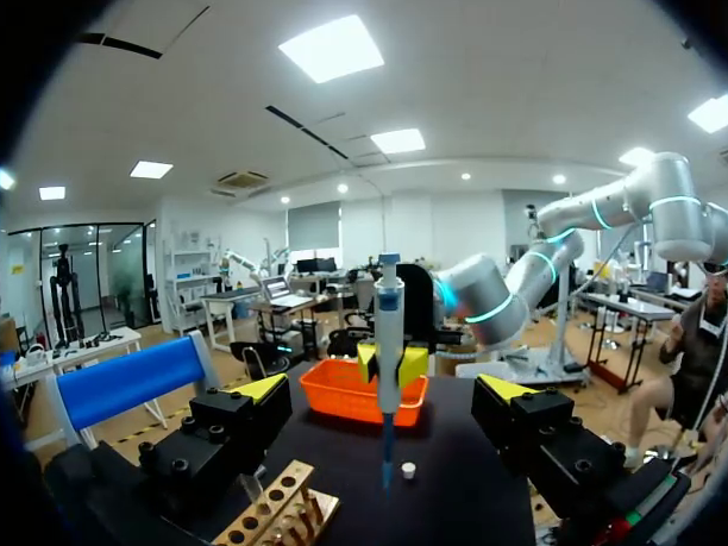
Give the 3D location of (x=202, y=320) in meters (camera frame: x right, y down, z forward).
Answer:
(-2.986, 0.829, 3.916)

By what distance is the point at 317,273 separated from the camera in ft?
19.401

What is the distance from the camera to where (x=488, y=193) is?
473.1cm

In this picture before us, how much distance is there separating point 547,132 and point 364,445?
11.209 ft

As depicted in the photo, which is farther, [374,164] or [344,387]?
[374,164]

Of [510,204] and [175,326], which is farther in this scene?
[510,204]

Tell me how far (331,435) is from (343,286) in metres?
2.306

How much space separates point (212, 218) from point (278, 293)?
3435 mm

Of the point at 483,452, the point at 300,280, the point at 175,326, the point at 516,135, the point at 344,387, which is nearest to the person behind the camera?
the point at 483,452

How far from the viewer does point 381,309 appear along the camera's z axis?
195 mm

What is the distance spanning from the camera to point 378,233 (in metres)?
5.435

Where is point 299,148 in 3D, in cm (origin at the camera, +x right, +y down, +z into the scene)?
(-86.9, -164.7, 296.6)

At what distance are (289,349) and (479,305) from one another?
2.541 meters

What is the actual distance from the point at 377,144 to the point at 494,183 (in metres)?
2.724

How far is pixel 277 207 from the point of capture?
5.771m

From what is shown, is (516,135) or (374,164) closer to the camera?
(516,135)

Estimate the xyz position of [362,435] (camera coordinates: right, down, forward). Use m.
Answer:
(-0.009, 0.345, 0.456)

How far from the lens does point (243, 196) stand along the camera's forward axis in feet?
15.351

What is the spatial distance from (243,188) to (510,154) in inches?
180.70

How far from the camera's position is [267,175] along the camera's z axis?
3.806 metres

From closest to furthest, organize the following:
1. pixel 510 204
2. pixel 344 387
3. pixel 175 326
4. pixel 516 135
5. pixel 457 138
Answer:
pixel 344 387, pixel 516 135, pixel 457 138, pixel 175 326, pixel 510 204

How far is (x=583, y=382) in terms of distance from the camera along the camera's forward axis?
4.621ft

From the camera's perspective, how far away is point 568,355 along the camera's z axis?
1.805 m
